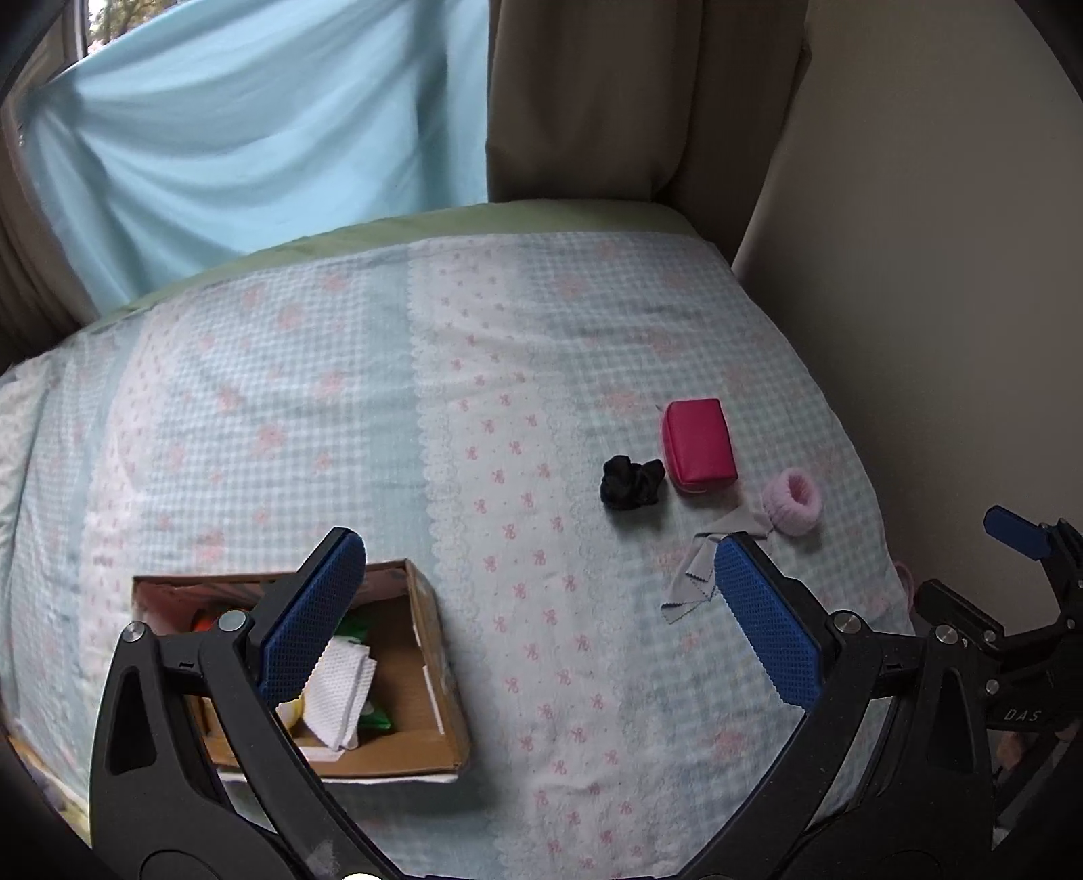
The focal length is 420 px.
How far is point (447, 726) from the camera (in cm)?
22.8
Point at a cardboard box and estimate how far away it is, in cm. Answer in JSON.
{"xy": [434, 650], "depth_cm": 26.9}
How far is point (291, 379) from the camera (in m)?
0.49
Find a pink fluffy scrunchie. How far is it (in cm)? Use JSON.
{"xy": [794, 501], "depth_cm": 37.7}
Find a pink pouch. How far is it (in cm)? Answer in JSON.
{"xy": [699, 447], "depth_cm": 41.6}
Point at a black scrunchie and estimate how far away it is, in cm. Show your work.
Pixel: (631, 481)
Opposite edges: (601, 481), (661, 488)
Size in the image = √((661 − 601)² + (488 − 481)²) = 60 px
True size ≈ 6.0 cm
Depth = focal length × true size ÷ size in the image = 420 × 6.0 ÷ 60 = 42.0 cm
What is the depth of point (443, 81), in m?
0.66
